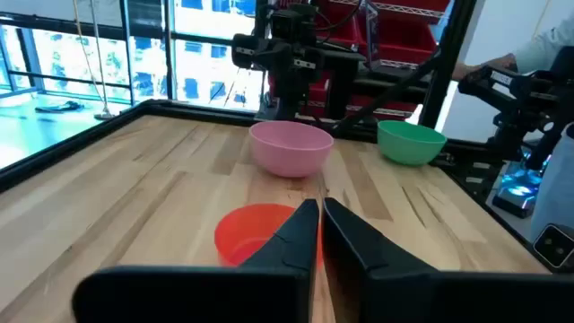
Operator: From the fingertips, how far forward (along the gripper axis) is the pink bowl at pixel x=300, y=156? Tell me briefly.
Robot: Still 360 mm.
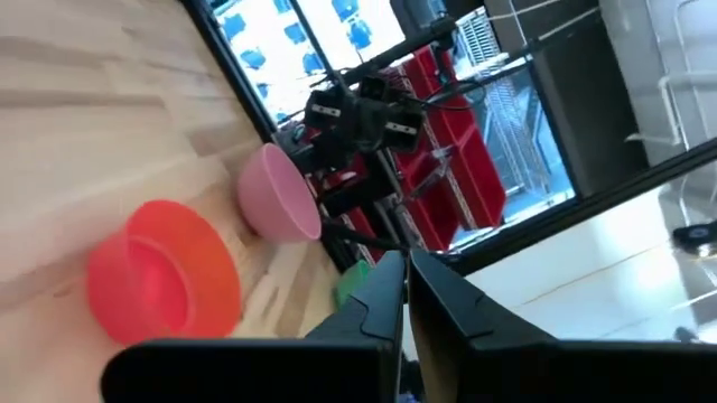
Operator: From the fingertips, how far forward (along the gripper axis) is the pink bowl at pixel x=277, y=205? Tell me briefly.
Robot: Still 339 mm.
